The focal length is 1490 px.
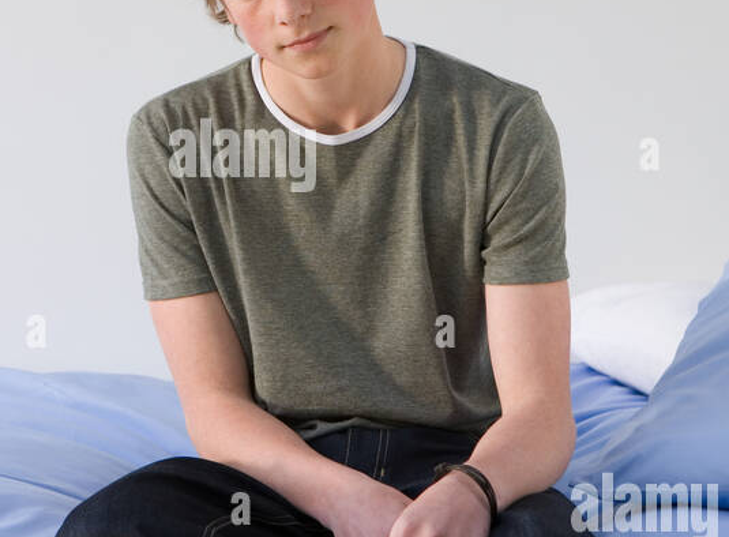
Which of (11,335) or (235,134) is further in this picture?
(11,335)

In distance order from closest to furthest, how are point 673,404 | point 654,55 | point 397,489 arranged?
1. point 397,489
2. point 673,404
3. point 654,55

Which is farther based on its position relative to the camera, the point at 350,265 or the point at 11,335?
the point at 11,335

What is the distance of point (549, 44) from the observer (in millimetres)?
2651

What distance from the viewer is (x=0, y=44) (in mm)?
2665

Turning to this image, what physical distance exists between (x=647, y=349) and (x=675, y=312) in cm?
10

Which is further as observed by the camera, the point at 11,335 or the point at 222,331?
the point at 11,335

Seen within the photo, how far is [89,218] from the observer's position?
2.71m

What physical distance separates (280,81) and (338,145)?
0.09m

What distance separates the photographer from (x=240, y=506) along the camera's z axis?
1324 millimetres

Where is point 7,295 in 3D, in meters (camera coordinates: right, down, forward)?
(-0.66, 0.05, 2.73)

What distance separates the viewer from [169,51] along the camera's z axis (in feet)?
8.78

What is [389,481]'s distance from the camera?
1.39 m

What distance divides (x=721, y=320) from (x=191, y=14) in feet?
4.10

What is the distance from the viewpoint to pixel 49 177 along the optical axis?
2.69 metres

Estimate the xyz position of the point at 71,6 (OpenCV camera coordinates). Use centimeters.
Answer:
(-53, -48, 266)

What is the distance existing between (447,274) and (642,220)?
50.2 inches

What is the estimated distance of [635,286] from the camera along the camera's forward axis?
234 cm

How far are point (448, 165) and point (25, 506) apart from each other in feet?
1.70

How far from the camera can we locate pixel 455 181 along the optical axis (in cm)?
143

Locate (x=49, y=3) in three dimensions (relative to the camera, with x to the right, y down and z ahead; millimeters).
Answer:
(-573, -483, 2656)

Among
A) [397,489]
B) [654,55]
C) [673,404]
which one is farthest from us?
[654,55]

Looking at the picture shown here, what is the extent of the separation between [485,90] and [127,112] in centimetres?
137
